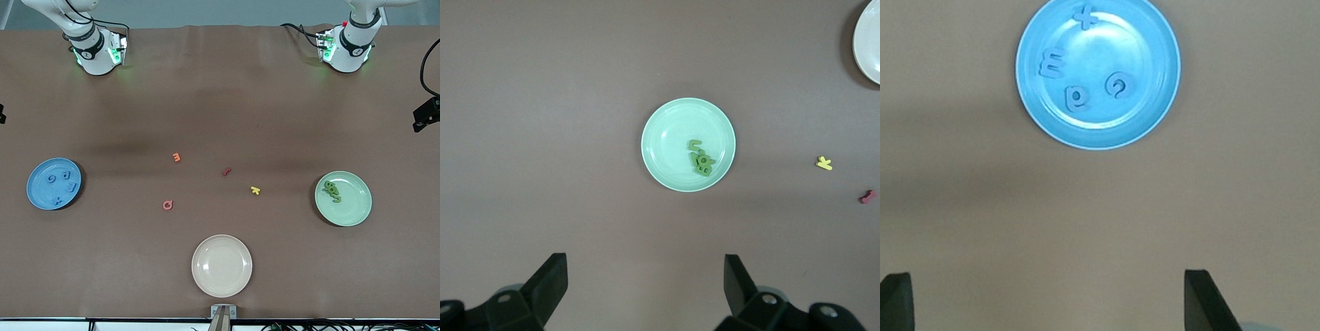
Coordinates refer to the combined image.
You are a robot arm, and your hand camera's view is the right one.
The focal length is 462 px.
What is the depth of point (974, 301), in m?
0.619
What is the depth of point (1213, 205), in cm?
60.8
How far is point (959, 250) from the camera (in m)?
0.606
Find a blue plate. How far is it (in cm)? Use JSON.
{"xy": [1142, 51], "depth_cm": 56.6}
